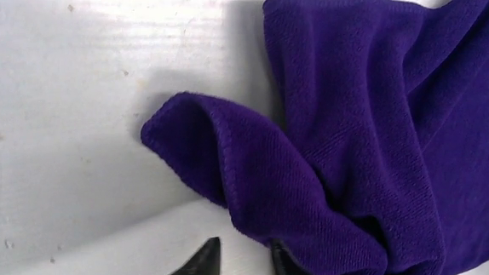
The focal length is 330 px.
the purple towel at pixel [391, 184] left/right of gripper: right
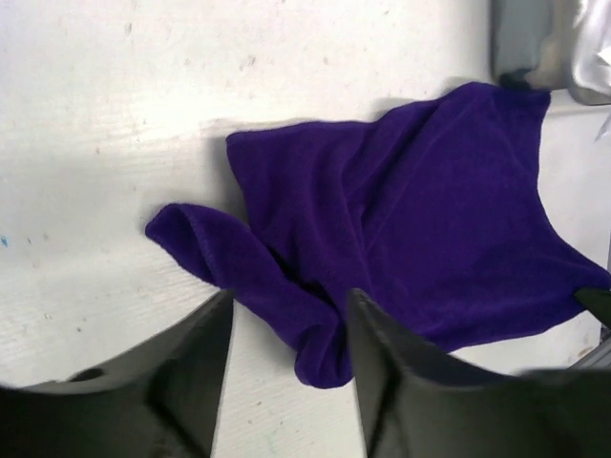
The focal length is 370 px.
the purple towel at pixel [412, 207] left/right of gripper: right
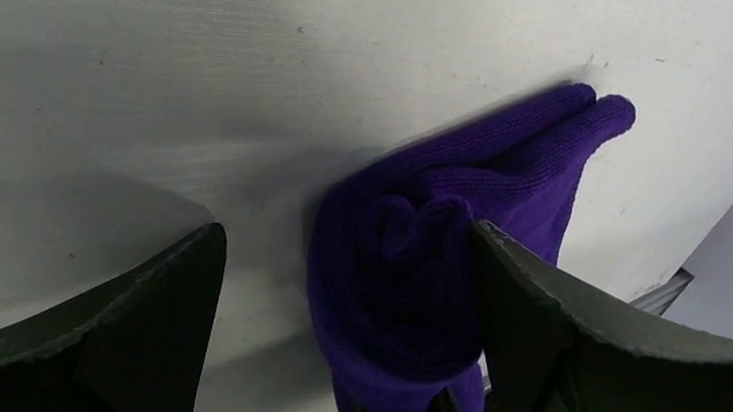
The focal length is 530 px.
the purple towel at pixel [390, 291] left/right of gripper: right
